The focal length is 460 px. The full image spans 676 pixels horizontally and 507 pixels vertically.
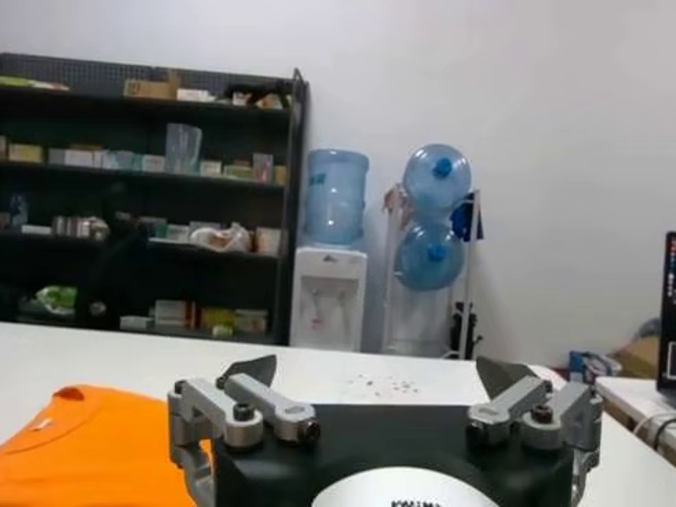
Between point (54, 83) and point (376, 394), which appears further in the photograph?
point (54, 83)

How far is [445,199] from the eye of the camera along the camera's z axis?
173.5 cm

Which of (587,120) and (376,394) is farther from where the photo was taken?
(587,120)

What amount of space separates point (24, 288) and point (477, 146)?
2217 mm

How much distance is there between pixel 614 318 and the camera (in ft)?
7.102

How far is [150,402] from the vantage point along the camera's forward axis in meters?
0.524

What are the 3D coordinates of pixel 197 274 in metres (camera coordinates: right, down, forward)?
(-0.654, 0.100, 2.156)

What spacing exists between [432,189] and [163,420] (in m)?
1.411

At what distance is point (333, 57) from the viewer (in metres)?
2.136

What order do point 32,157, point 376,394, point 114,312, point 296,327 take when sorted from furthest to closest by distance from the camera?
point 32,157, point 296,327, point 114,312, point 376,394

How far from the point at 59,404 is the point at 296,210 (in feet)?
5.528

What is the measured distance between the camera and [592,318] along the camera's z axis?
85.39 inches

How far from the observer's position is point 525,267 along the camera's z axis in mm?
2167

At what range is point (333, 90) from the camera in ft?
7.047

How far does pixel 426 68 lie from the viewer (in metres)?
2.121

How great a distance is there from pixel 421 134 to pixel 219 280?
117.3 centimetres

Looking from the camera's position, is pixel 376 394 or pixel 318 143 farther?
pixel 318 143

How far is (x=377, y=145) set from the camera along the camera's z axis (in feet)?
7.081

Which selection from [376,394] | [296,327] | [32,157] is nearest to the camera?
[376,394]

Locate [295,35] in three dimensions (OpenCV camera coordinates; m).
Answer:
(-0.197, -1.016, 2.136)

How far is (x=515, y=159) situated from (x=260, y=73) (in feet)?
4.157

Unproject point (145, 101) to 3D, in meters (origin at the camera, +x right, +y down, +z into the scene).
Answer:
(-0.811, -0.641, 1.954)

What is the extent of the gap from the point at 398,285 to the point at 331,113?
0.875 metres
